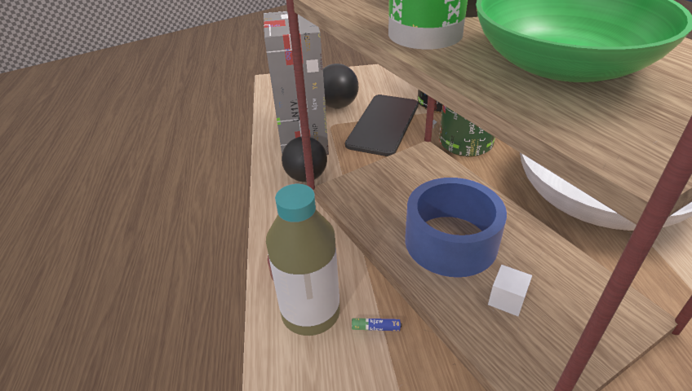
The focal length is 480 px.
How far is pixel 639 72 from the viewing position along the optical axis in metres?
0.30

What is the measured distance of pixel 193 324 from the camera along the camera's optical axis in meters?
1.41

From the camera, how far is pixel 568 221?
53.5cm

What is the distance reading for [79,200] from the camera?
186.3 centimetres

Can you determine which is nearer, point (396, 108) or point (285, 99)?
point (285, 99)

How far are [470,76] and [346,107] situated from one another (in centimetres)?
45.4

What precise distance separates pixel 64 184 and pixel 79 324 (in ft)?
2.49

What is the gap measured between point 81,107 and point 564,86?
8.589 ft

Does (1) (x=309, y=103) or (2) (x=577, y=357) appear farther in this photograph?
(1) (x=309, y=103)

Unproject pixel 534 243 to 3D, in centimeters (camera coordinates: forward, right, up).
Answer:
(49.4, 19.4, -4.9)

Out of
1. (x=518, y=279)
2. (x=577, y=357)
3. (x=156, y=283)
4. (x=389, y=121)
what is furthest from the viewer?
(x=156, y=283)

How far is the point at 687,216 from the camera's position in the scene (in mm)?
466

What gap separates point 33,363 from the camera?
1.33 m

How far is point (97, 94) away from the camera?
8.268ft

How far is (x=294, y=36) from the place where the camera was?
449 millimetres

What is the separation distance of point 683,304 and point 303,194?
37.2 cm

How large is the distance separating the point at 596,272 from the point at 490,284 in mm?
106

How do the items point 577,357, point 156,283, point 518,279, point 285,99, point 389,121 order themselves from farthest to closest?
point 156,283 → point 389,121 → point 285,99 → point 518,279 → point 577,357

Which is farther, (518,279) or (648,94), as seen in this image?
(518,279)

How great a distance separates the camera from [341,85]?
0.70m

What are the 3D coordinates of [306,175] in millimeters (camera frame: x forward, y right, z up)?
(559, -46, 23)

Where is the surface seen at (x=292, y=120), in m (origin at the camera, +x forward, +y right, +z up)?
(0.607, -0.068, 0.095)

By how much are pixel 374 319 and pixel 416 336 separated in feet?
0.13
